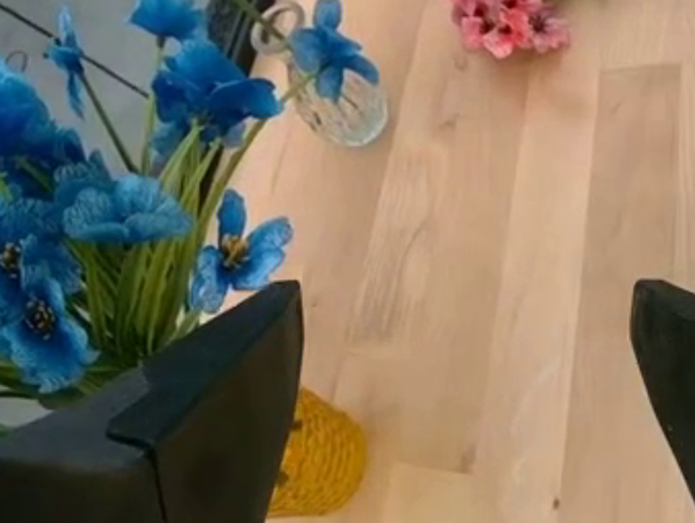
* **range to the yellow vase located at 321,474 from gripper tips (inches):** 10.5
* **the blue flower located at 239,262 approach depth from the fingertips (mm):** 54
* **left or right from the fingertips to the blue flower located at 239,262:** left
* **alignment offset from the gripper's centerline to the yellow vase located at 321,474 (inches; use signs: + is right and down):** [-2.1, 7.5]
